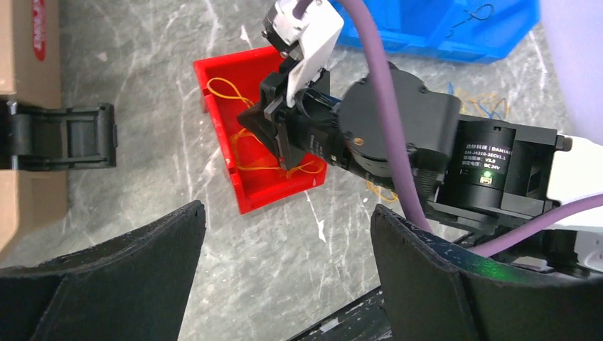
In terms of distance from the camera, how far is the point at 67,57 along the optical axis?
1.162 ft

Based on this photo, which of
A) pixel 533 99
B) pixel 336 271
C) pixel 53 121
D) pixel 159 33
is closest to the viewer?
pixel 53 121

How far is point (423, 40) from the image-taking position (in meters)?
0.450

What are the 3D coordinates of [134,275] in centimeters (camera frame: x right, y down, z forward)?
(-4.6, 2.9, 8.4)

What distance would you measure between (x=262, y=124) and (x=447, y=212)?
19.7 cm

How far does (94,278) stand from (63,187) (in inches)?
13.33

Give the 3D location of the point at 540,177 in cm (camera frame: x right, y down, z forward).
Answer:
(16.1, 0.3, 20.4)

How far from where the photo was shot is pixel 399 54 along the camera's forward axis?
50.3 centimetres

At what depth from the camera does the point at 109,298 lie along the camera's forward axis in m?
0.074

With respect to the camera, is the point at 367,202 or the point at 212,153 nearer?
the point at 212,153

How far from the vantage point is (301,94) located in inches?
10.01

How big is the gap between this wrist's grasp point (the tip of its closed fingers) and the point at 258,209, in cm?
27.9

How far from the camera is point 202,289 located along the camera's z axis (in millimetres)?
395

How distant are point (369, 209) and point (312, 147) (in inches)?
9.32

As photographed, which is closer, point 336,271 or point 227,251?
point 227,251

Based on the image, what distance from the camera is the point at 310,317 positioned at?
440 mm

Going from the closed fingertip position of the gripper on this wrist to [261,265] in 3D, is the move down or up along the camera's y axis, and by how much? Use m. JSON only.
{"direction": "down", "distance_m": 0.110}

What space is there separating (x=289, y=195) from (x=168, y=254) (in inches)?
11.72

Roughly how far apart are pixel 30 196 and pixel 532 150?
0.348m

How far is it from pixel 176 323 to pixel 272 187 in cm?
27.1

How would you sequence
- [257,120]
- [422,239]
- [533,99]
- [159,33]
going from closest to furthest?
[422,239] → [257,120] → [159,33] → [533,99]

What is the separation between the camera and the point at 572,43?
2.032ft

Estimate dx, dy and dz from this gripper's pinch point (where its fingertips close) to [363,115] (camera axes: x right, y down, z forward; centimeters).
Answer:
(4.3, -5.1, 3.3)

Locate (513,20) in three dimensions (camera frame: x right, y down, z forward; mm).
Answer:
(336, -239, 478)

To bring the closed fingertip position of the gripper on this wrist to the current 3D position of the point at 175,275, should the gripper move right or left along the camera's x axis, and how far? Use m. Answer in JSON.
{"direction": "left", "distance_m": 0.040}

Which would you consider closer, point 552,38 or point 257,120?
point 257,120

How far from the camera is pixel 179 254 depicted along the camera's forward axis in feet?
0.380
